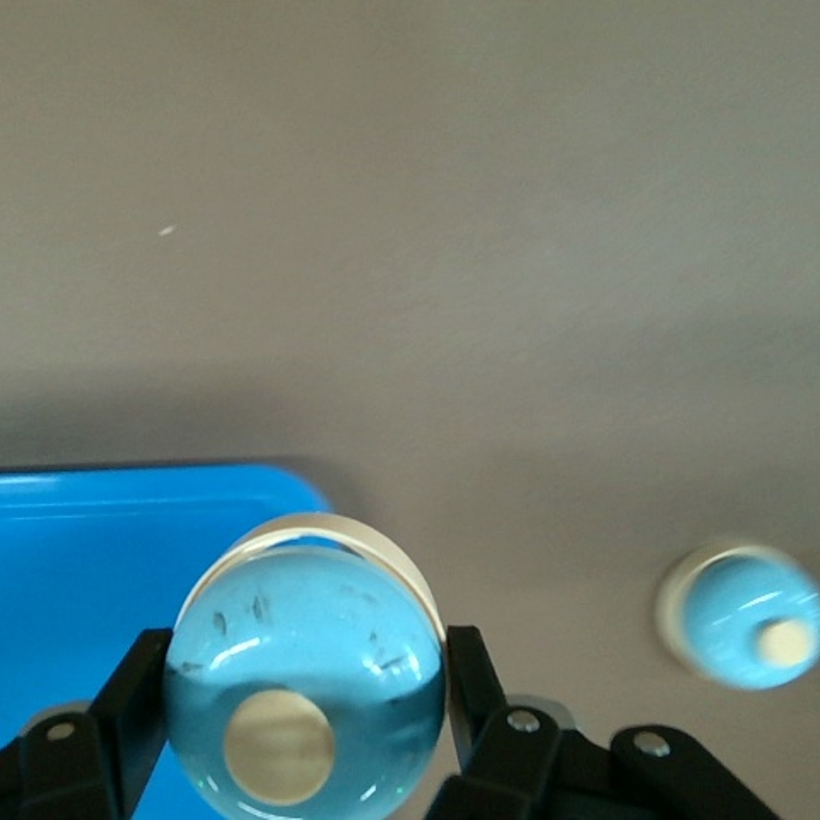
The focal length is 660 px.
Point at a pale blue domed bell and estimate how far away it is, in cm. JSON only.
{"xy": [308, 675], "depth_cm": 11.7}
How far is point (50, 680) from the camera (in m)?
0.302
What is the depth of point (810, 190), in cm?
29.8
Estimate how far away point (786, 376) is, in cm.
30.5
